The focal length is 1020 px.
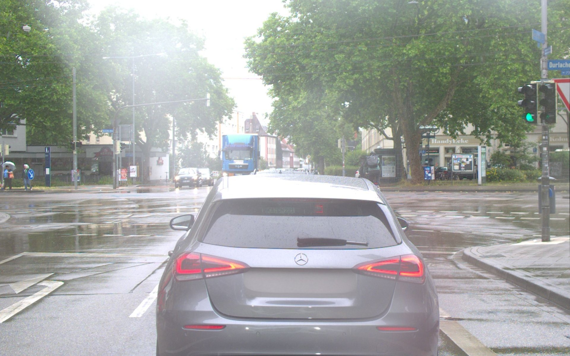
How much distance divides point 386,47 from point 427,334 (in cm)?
5636

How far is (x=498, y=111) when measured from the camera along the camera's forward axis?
7089 cm

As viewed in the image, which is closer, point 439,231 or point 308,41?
point 439,231

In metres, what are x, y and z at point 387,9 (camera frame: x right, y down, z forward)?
(6.27, -9.88, 61.15)

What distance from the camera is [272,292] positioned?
5.89 m

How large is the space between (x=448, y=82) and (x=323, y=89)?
9.29m

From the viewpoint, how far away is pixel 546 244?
1955 centimetres

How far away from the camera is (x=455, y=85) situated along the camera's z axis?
74407mm

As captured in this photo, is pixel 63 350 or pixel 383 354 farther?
pixel 63 350

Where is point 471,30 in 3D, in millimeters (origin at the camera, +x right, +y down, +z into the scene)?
(11696, -8902, 63229)

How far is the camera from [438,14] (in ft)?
225

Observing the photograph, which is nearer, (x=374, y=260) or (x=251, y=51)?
(x=374, y=260)

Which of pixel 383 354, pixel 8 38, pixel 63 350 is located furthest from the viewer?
pixel 8 38

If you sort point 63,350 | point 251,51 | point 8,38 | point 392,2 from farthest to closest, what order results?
point 8,38 > point 251,51 > point 392,2 > point 63,350

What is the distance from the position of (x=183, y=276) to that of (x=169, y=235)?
0.25 m

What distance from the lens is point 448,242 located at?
5802 millimetres

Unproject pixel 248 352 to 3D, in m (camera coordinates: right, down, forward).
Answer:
(-0.20, 1.00, 5.75)

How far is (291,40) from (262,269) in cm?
5863

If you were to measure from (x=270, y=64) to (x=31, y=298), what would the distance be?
53490mm

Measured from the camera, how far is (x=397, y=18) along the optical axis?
64.7m

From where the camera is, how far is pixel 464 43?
60.1 m

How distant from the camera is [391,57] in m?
61.2

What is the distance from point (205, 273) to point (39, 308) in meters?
5.37
